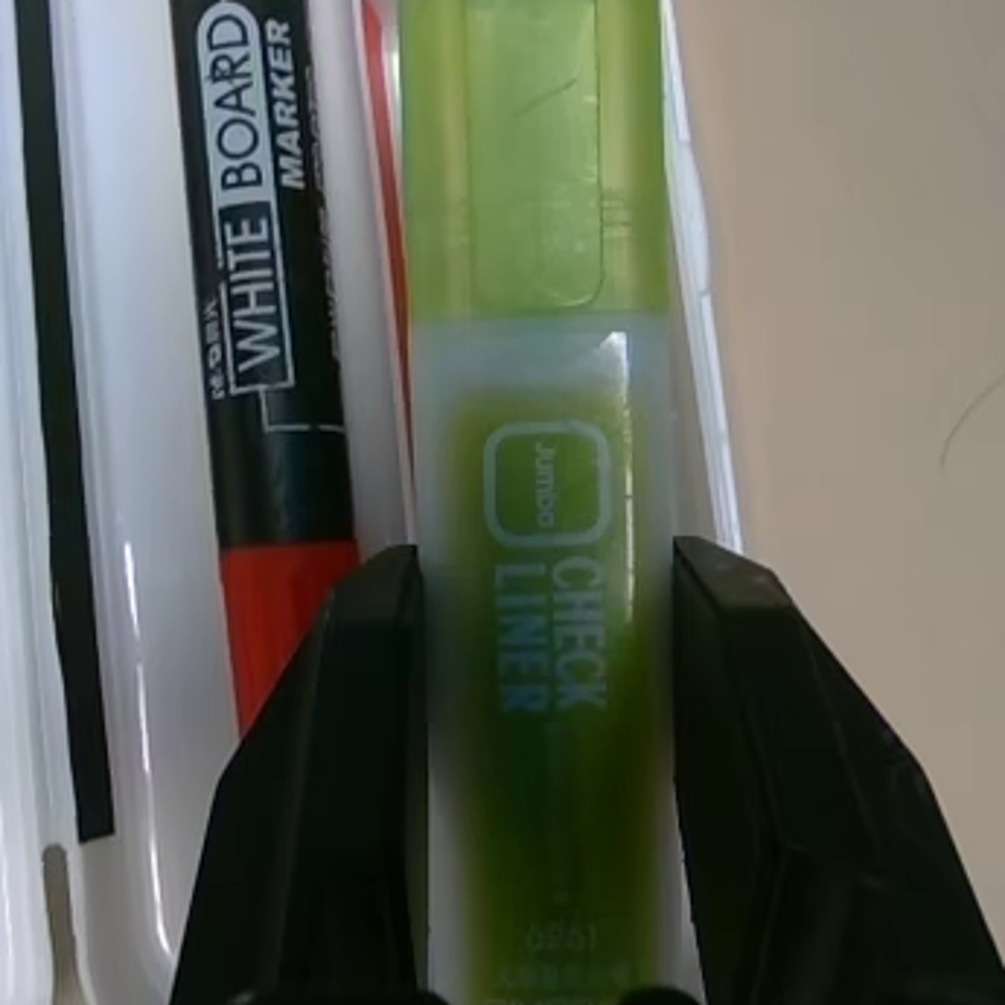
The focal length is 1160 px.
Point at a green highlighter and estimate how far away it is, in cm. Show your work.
Location: (534, 170)
Edges: (417, 504), (670, 495)
Apparent size = sqrt((670 - 417)^2 + (504 - 495)^2) = 253 px
True size ≈ 2.4 cm
Depth = focal length * true size / apparent size = 1160 * 2.4 / 253 = 11.0 cm
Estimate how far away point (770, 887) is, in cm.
7.9
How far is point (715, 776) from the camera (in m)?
0.094
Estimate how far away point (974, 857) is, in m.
0.140
